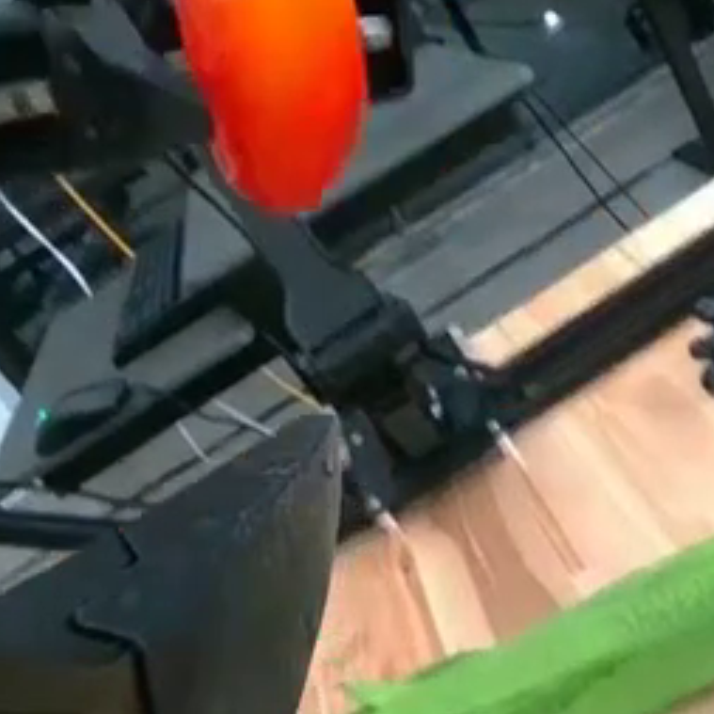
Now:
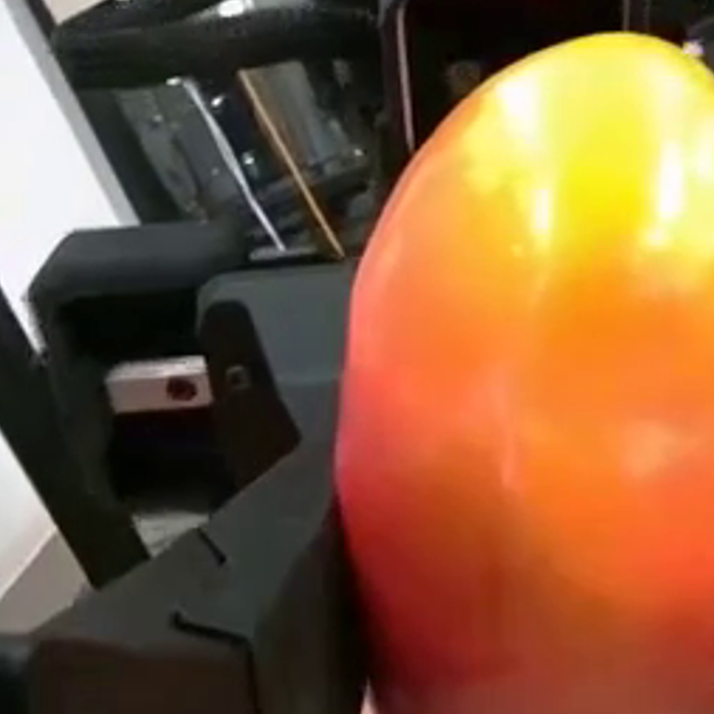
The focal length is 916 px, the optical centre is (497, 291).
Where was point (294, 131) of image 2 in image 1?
hidden
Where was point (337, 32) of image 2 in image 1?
moved
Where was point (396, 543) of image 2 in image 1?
moved
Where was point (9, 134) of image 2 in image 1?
out of view
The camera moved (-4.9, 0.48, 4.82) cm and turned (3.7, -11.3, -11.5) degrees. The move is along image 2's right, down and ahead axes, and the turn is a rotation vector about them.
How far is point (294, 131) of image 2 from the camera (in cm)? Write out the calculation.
Match in image 1: hidden, so can't triangulate
Depth ~ 364.0 cm
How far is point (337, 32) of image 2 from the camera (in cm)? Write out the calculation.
Match in image 1: it moved, so can't triangulate
Depth ~ 18.7 cm
